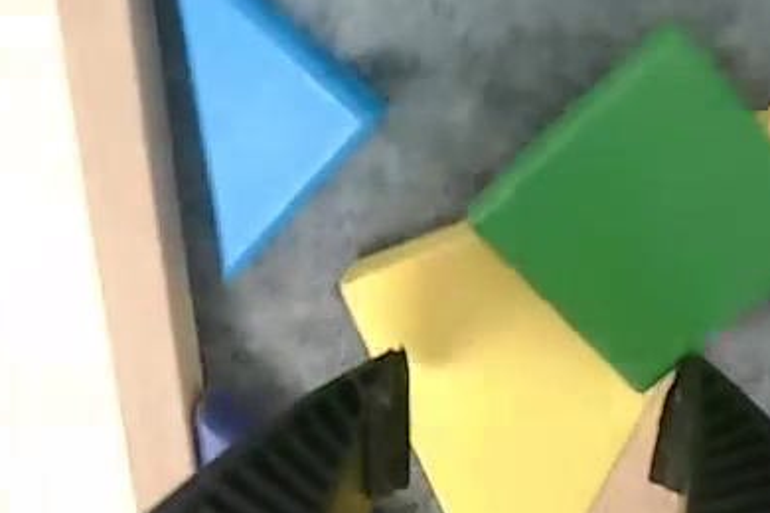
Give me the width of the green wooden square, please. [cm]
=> 3.4 cm
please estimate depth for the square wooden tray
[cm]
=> 12.0 cm
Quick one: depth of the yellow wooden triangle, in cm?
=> 13.6 cm
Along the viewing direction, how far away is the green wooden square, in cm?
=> 11.3 cm
